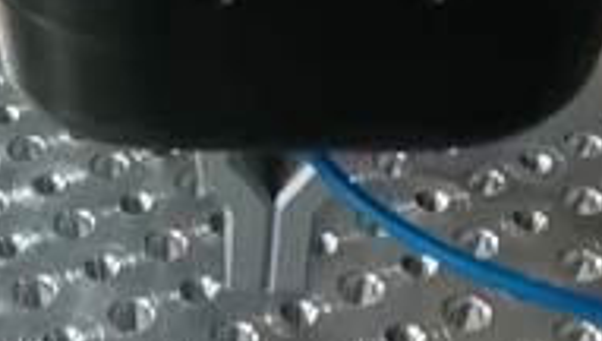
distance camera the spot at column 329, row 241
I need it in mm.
about 197 mm
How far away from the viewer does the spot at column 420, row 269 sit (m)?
about 0.193 m
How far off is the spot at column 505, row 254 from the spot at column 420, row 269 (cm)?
about 1.8 cm
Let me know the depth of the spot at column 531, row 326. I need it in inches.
about 7.2 in
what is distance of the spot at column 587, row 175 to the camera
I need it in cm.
about 21.9 cm
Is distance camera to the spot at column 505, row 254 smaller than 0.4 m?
yep
